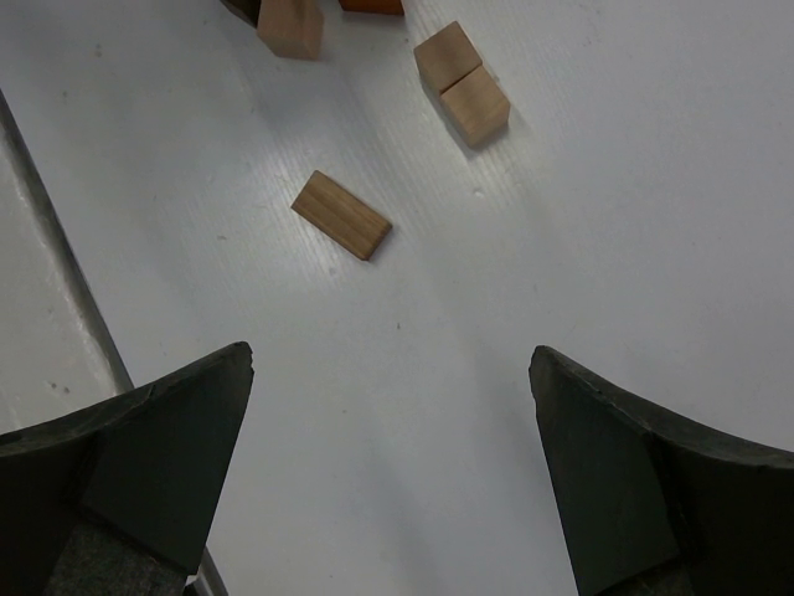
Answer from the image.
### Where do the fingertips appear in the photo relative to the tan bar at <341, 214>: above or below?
Below

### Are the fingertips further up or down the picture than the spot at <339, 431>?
Up

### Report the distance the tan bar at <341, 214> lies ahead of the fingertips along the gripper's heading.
About 15.5 cm

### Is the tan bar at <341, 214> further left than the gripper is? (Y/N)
Y

